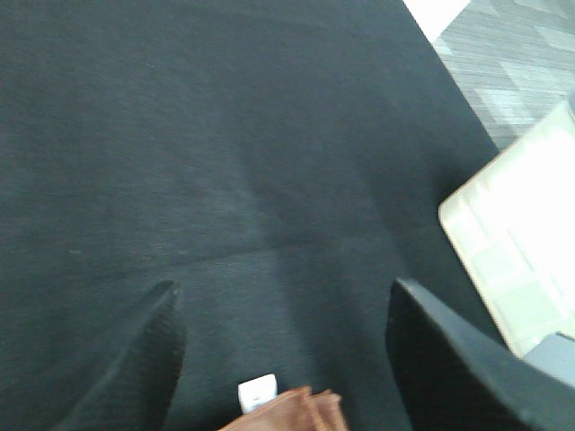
How long is the white tag in actual size?
1) 1.5 cm
2) 3.0 cm
3) 6.1 cm
=> 2)
Report the depth value at the white tag.
1) 32.9 cm
2) 79.1 cm
3) 51.0 cm
=> 1)
